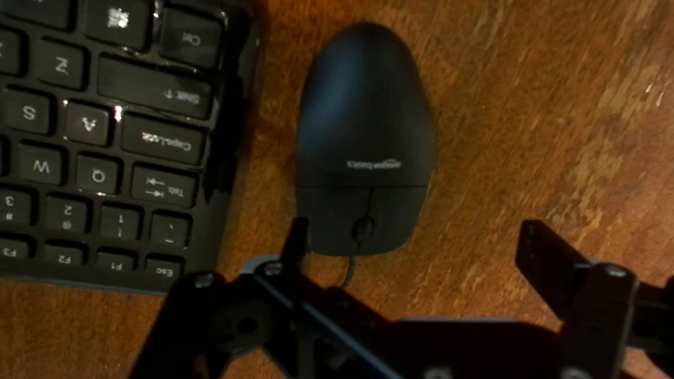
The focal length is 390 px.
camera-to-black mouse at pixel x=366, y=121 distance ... 0.15 m
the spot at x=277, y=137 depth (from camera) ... 0.18 m
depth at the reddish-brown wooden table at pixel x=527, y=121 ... 0.19 m
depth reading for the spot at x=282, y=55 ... 0.16 m
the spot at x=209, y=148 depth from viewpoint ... 0.15 m
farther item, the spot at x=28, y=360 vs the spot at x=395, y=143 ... the spot at x=28, y=360
